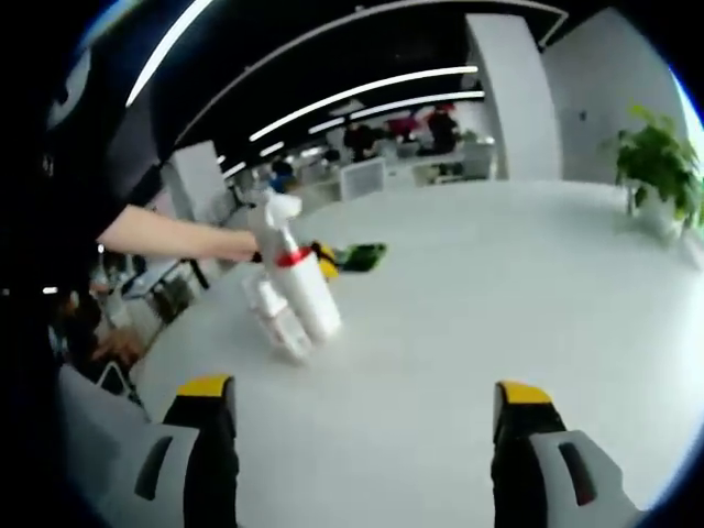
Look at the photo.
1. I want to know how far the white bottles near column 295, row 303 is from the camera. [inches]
10.5 in, roughly.
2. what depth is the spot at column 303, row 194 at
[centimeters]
The camera is 264.7 cm from the spot at column 303, row 194.
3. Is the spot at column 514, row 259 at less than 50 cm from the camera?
Yes.
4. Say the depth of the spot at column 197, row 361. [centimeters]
Around 32.1 cm.
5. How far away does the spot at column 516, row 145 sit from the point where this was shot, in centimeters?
About 187.9 cm from the camera.
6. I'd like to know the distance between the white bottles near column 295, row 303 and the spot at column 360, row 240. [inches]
Straight line: 14.1 in.
